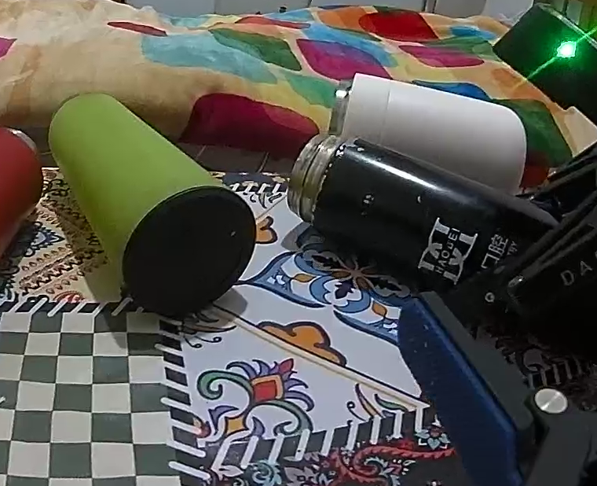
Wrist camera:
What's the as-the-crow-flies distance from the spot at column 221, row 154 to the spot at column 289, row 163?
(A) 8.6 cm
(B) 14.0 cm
(A) 8.6 cm
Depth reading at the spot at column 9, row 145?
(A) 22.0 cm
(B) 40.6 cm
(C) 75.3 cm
(A) 22.0 cm
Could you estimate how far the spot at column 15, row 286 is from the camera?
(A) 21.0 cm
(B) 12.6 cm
(A) 21.0 cm
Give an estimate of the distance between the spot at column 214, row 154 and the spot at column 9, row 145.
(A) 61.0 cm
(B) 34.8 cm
(B) 34.8 cm
